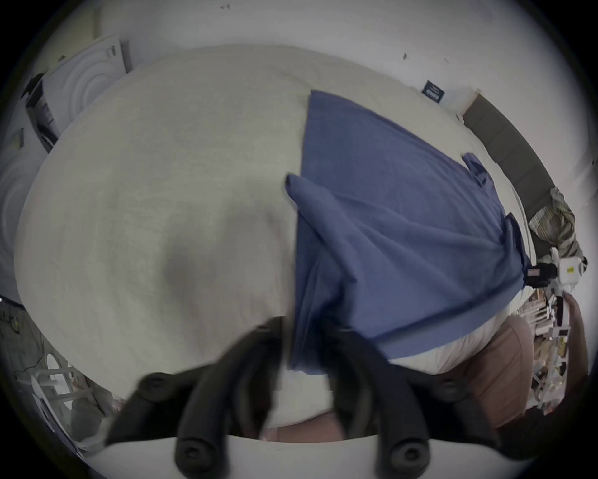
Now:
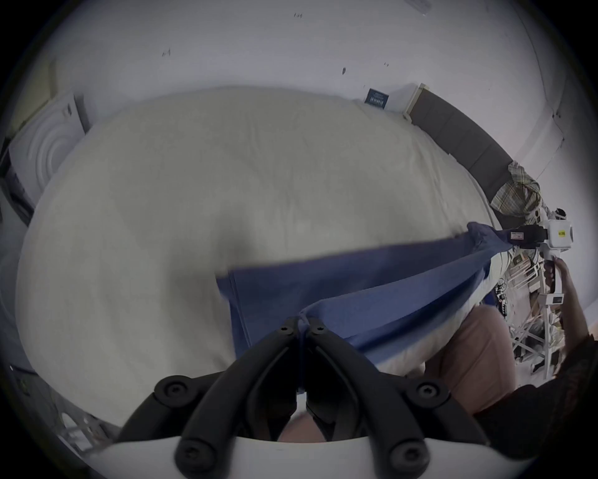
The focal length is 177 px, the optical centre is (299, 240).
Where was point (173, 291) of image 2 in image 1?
[197, 187]
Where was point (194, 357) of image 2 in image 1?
[197, 276]
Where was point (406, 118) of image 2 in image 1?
[459, 118]
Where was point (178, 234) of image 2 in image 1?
[222, 134]
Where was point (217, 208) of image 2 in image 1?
[273, 120]
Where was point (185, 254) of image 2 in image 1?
[226, 152]
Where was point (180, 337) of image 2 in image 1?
[187, 243]
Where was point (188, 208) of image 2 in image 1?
[240, 115]
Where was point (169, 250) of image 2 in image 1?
[207, 147]
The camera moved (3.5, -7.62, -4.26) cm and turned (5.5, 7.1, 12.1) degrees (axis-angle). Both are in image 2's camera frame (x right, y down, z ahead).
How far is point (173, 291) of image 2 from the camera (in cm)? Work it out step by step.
Same point in image 1: (197, 187)
Lens distortion: too large to triangulate
Depth ≈ 17.5 cm
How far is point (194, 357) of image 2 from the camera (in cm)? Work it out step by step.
Same point in image 1: (197, 276)
Lens distortion: too large to triangulate
Depth ≈ 14.7 cm
